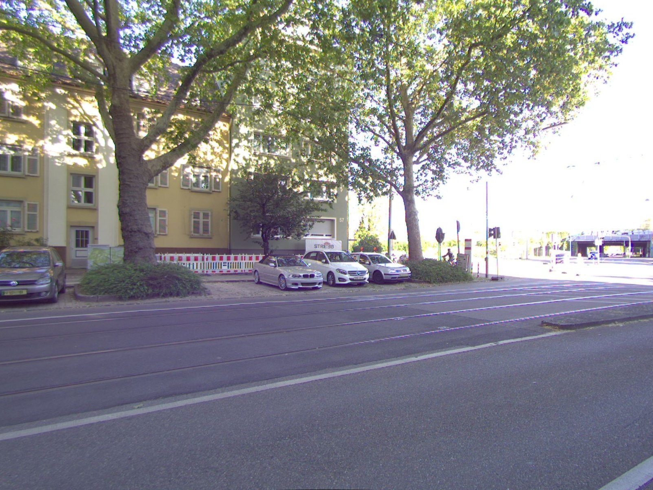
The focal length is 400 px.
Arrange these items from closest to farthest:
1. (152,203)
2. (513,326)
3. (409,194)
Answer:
1. (513,326)
2. (409,194)
3. (152,203)

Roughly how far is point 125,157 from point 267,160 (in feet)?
45.9

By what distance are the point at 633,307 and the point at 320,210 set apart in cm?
2392

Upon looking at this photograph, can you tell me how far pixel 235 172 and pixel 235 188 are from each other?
41.6 inches

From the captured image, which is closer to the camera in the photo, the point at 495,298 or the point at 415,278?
the point at 495,298

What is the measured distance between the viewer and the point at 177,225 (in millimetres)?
26306

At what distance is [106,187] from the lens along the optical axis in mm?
23929

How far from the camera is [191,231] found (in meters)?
26.7

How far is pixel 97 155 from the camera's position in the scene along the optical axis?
932 inches

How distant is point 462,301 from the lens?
10876mm

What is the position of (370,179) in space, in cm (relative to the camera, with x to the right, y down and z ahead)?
(223, -318, 2025)

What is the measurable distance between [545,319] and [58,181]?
81.4ft

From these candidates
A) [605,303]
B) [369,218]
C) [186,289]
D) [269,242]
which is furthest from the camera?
[369,218]

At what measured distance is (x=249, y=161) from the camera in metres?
28.5

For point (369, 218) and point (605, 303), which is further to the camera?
point (369, 218)

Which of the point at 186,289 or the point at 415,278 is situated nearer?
the point at 186,289

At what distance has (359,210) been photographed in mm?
68585

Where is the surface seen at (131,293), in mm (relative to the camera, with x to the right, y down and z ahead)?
(-6140, 1459, 12687)

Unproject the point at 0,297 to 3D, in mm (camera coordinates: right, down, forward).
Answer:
(-8604, 1321, 10644)

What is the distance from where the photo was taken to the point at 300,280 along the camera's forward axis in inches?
623

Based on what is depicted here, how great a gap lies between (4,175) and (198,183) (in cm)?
1023

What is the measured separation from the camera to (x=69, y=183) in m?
23.1

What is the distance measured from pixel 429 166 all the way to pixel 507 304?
16977 mm
